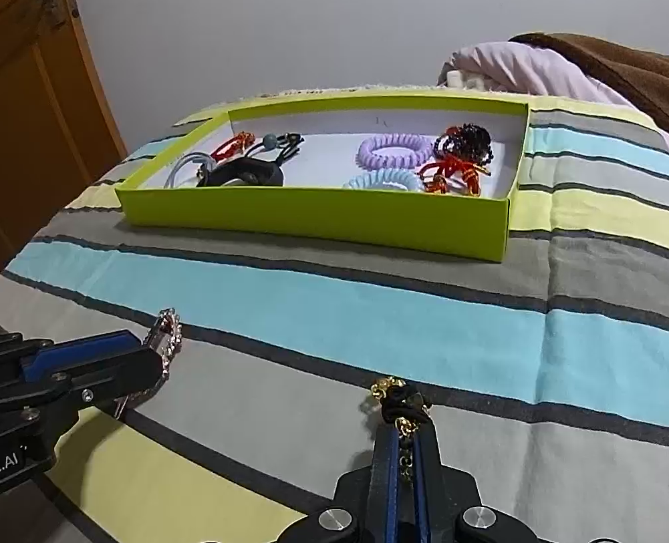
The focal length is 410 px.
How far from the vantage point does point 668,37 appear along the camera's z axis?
1048mm

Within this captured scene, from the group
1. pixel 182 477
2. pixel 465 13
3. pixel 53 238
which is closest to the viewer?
pixel 182 477

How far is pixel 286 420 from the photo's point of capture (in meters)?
0.142

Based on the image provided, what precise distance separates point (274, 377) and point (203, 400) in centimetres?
3.2

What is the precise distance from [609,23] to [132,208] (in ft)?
5.347

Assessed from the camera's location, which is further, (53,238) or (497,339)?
(53,238)

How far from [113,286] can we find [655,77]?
668 mm

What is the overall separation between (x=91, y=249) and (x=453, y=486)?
31.8 centimetres

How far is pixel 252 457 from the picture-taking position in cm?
13.3

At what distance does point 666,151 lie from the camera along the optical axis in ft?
0.790

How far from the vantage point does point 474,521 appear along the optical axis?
0.215 ft

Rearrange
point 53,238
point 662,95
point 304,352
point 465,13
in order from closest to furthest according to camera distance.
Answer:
point 304,352, point 53,238, point 662,95, point 465,13

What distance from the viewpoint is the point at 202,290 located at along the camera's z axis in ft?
0.697

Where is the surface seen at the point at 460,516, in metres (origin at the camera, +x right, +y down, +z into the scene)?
(0.024, 0.048, 0.068)

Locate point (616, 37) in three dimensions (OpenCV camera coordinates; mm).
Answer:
(985, -947, 1095)

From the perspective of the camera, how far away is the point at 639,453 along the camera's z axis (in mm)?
95

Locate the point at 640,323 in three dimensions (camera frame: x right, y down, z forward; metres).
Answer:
(0.122, 0.017, 0.131)

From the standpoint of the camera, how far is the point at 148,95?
119.9 centimetres

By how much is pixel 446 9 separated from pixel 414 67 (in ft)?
0.766

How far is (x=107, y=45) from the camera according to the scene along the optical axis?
105.6 cm

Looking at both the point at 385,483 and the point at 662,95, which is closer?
the point at 385,483

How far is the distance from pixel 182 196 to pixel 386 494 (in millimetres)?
219
